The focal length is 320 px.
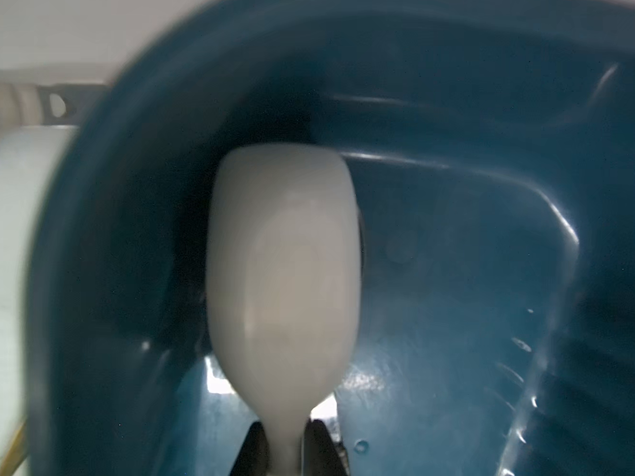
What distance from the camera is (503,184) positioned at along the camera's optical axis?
110 mm

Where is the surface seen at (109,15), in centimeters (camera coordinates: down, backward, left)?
(-5.8, -8.8, 5.8)

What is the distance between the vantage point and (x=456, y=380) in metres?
0.128

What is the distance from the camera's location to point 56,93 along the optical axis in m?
0.088

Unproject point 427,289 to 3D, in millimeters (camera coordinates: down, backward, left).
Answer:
(17, -118, -38)

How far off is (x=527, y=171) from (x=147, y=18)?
12.1 centimetres

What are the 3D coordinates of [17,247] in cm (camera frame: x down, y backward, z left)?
(0.3, -9.4, 9.5)

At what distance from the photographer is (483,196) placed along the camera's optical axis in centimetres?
11.1

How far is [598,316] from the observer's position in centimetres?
11.9

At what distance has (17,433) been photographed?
0.105 metres

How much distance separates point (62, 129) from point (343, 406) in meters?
0.128

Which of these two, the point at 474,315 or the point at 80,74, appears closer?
the point at 80,74

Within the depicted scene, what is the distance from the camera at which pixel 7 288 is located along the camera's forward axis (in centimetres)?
9.5

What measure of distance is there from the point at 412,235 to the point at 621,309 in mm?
70

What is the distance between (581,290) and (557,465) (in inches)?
2.59

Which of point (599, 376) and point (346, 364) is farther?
point (599, 376)

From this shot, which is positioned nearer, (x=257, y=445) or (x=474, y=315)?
(x=257, y=445)

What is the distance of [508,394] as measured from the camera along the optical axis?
0.438ft

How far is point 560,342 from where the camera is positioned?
0.128 meters

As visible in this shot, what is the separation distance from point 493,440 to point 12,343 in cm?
18.5
